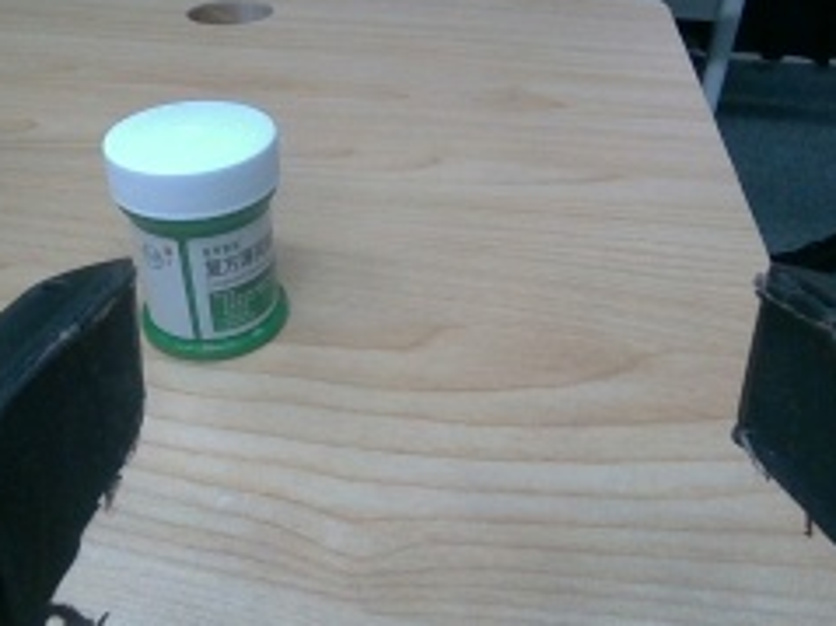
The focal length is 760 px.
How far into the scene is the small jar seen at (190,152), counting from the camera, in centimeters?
17.2
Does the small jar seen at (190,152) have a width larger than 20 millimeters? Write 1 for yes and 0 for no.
1
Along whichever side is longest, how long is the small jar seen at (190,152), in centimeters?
6.4
